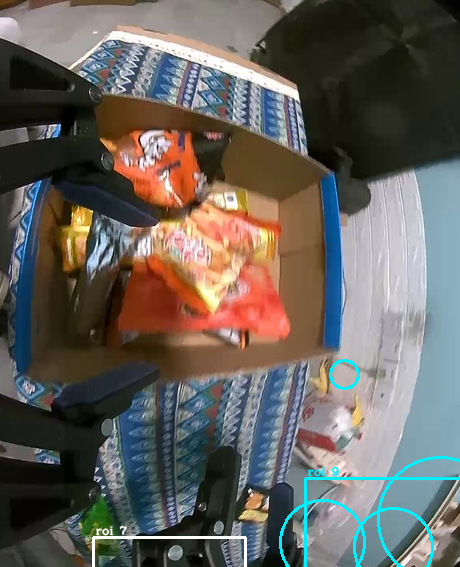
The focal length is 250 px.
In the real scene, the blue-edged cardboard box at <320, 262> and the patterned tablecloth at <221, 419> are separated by 9.9 inches, point to point.
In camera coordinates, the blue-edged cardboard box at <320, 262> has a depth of 11.6 inches.
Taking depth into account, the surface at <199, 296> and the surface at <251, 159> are 7.3 inches apart.
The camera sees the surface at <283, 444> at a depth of 14.1 inches.
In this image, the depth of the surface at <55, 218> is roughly 7.2 inches.
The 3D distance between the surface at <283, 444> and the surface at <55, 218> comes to 18.1 inches.
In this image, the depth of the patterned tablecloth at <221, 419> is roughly 12.3 inches.
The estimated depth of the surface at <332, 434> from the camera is 25.0 inches.
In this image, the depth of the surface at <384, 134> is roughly 20.8 inches.
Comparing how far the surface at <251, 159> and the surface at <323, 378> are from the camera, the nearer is the surface at <251, 159>.
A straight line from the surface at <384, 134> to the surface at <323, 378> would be 36.6 inches long.
